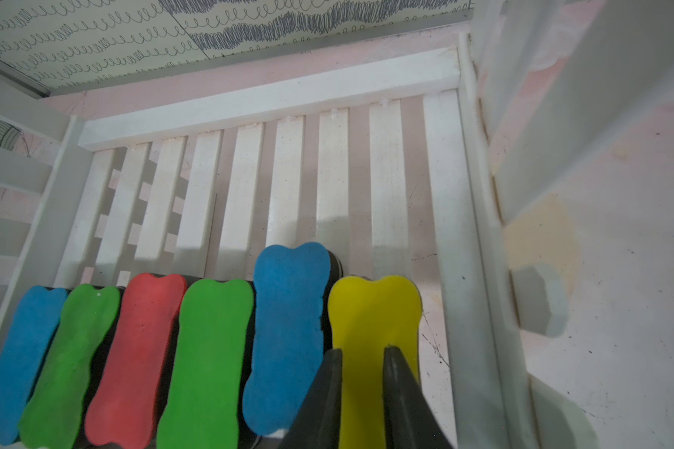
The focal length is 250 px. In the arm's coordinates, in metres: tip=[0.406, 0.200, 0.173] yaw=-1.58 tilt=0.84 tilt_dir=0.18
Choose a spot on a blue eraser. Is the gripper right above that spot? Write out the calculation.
Blue eraser: pixel (290, 310)
Going straight down, the gripper lands at: (361, 361)
Error right in the picture ≈ -0.032 m
Error up in the picture ≈ 0.018 m
Picture right, in the arm's axes = (cos(yaw), sin(yaw)) = (cos(-1.58), sin(-1.58)) = (-0.009, -1.000)
Picture up, in the arm's axes = (-sin(yaw), cos(yaw)) = (1.000, -0.009)
Move = error right × picture right + error up × picture up = -0.032 × (-0.009, -1.000) + 0.018 × (1.000, -0.009) = (0.018, 0.032) m
Target = tip + move = (0.406, 0.200) + (0.018, 0.032) = (0.424, 0.232) m
Distance to move = √(0.018² + 0.032²) = 0.037 m
Lined up (within 0.02 m)? 0.037 ≥ 0.02, so no
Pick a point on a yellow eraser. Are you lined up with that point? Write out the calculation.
Yellow eraser: pixel (374, 310)
Going straight down, the gripper lands at: (361, 361)
Error right in the picture ≈ 0.005 m
Error up in the picture ≈ 0.018 m
Picture right, in the arm's axes = (cos(yaw), sin(yaw)) = (cos(-1.58), sin(-1.58)) = (-0.009, -1.000)
Picture up, in the arm's axes = (-sin(yaw), cos(yaw)) = (1.000, -0.009)
Move = error right × picture right + error up × picture up = 0.005 × (-0.009, -1.000) + 0.018 × (1.000, -0.009) = (0.018, -0.005) m
Target = tip + move = (0.406, 0.200) + (0.018, -0.005) = (0.424, 0.195) m
Distance to move = √(0.018² + (-0.005)²) = 0.019 m
Lined up (within 0.02 m)? 0.019 < 0.02, so yes
